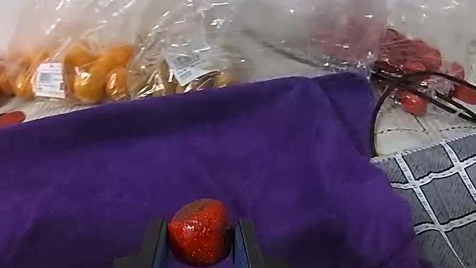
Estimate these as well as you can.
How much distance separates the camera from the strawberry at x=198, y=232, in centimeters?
about 10.7 cm
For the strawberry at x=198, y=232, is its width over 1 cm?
yes
